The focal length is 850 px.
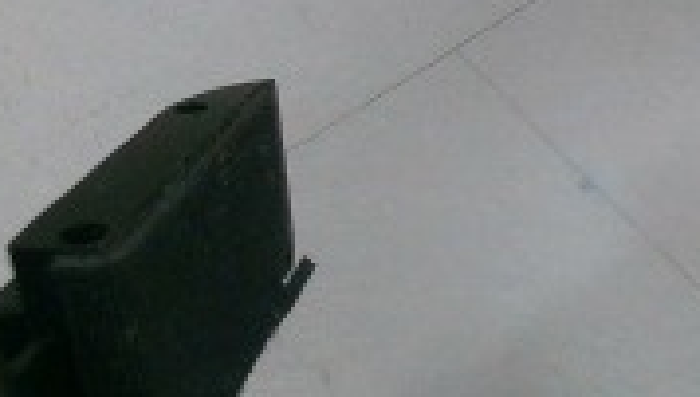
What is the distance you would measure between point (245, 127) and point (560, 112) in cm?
8.8

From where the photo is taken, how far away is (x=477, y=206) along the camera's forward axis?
15.8cm

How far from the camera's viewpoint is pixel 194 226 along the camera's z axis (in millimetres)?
86

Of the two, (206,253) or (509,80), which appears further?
(509,80)

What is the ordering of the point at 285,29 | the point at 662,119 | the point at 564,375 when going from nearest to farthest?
the point at 564,375
the point at 662,119
the point at 285,29

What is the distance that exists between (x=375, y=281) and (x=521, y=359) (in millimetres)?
30

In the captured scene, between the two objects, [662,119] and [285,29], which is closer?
[662,119]

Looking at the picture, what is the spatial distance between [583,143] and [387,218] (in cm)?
4.1

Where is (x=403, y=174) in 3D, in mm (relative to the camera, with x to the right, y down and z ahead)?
(11, -4, 164)

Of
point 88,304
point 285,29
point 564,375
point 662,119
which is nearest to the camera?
point 88,304

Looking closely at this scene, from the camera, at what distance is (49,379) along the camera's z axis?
0.260ft

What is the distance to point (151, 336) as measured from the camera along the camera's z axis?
0.080 meters

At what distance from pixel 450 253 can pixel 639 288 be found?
3.5 centimetres

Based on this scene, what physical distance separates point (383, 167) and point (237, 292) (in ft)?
0.242

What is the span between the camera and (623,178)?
15.7 cm

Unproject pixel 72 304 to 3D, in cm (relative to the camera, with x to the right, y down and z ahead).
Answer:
(-2.2, 0.9, 7.6)

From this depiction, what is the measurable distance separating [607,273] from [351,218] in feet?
0.157

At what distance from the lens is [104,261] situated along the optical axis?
7.5cm

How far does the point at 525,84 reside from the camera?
0.563 ft

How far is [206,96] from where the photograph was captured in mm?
103

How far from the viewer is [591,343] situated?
5.54 inches

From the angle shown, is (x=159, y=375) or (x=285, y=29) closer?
(x=159, y=375)

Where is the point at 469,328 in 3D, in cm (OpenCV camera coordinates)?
(2.1, 2.2, 14.6)
